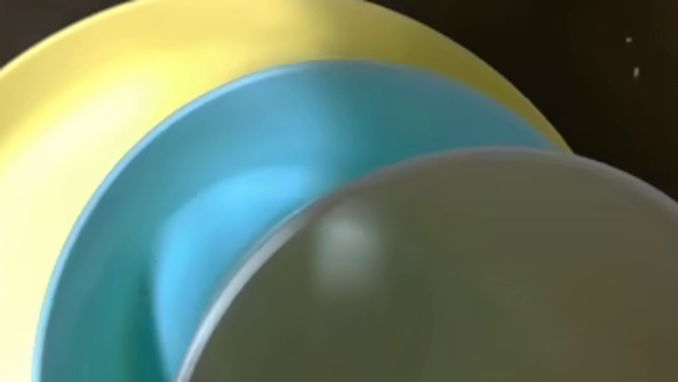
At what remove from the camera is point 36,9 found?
0.530ft

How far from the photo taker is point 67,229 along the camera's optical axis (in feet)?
0.490

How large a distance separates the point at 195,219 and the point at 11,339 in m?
0.053

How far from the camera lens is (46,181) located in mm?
147

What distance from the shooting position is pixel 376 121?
0.135 metres

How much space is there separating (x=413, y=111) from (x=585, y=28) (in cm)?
10.4

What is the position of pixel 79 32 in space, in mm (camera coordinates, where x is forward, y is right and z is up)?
(144, -58, 35)

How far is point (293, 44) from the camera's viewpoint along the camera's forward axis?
0.541 ft

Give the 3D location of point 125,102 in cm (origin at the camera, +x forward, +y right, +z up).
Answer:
(15.6, -5.1, 2.1)

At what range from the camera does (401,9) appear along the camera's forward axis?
7.68 inches

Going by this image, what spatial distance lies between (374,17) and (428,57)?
0.017 m

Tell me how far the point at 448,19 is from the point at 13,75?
0.119 metres

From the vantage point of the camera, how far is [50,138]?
0.146 m

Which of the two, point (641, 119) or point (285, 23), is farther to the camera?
point (641, 119)

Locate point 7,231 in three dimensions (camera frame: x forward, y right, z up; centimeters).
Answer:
(14.4, -7.6, -0.9)

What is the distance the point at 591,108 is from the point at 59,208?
15.2cm

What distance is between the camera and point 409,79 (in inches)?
5.10

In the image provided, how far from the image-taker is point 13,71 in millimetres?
138

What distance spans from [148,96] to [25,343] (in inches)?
2.56
